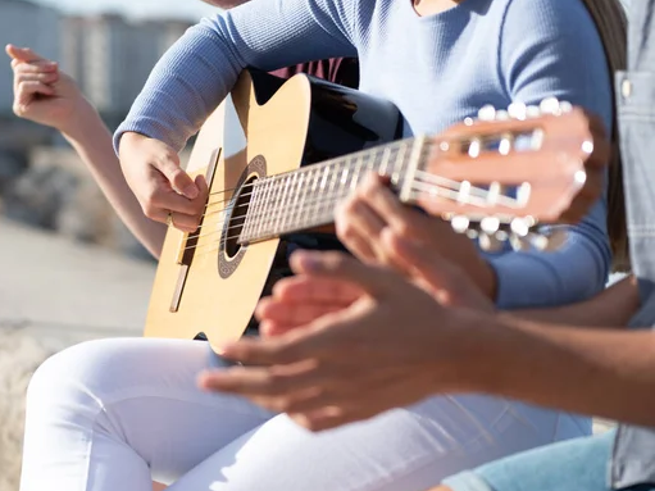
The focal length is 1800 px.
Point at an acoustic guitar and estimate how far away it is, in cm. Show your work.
Position in the image: (333, 160)
Edges: (168, 233), (603, 133)
Span in the image = √((603 − 168)² + (233 − 133)²) = 446 px
True span ≈ 60.0 cm
Depth = focal length × true span / span in the image = 1800 × 60.0 / 446 = 242.2 cm
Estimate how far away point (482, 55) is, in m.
2.238
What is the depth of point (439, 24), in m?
2.315
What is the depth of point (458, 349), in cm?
184.1
